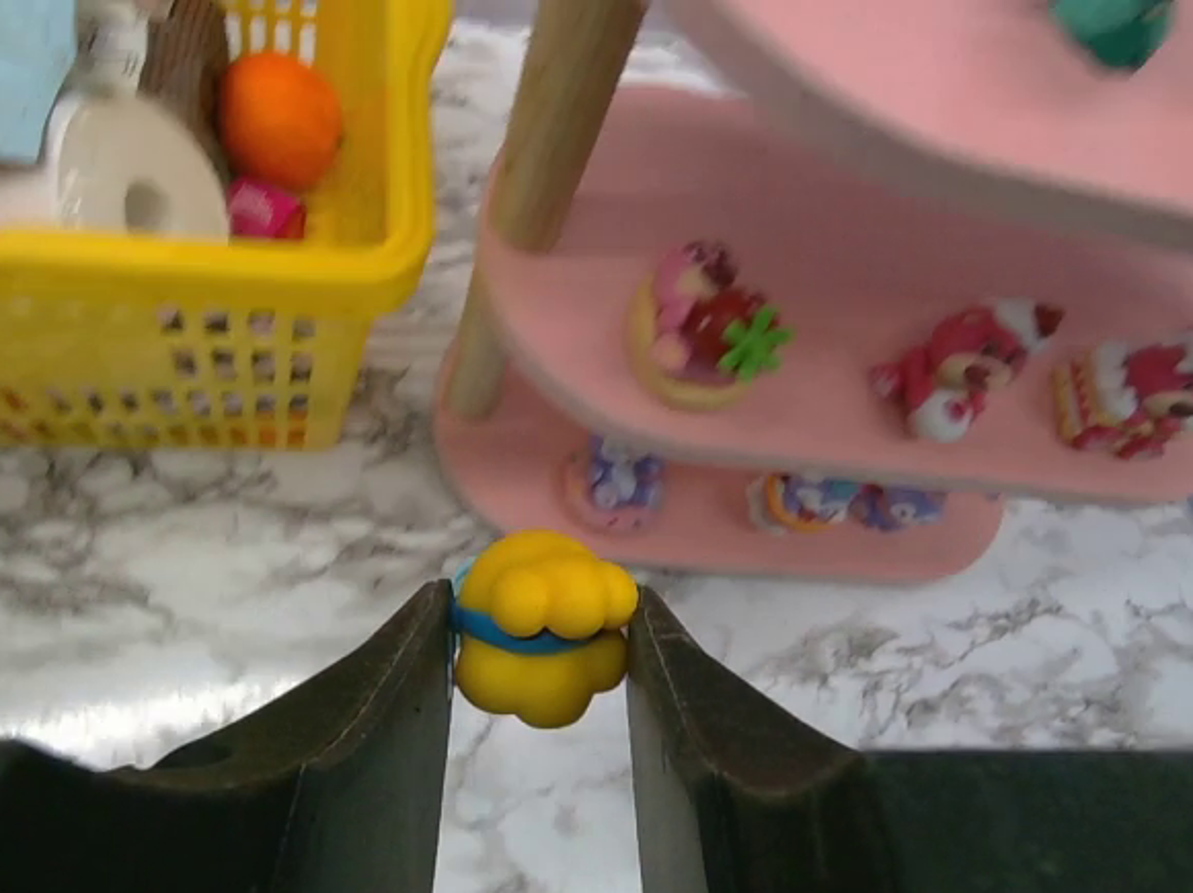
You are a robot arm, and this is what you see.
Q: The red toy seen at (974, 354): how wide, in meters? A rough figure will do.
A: 0.03 meters
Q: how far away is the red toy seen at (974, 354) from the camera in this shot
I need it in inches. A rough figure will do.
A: 12 inches
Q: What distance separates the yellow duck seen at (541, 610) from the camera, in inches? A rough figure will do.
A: 5 inches
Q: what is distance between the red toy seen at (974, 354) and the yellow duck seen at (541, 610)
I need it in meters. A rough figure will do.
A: 0.25 meters
